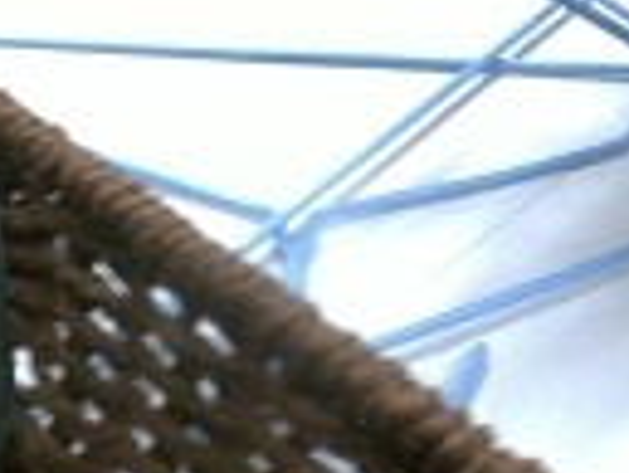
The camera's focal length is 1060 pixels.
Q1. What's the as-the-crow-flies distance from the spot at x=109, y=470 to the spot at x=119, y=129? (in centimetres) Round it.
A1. Approximately 20 cm.

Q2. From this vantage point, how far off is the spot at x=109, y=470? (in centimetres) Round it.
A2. Maybe 20 cm.

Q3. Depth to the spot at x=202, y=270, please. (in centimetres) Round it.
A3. 16 cm.

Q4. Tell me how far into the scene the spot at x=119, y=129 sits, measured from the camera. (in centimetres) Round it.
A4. It's about 37 cm away.

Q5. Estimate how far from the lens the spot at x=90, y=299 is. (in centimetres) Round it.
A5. It's 18 cm away.

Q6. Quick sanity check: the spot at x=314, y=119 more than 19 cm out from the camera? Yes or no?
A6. yes

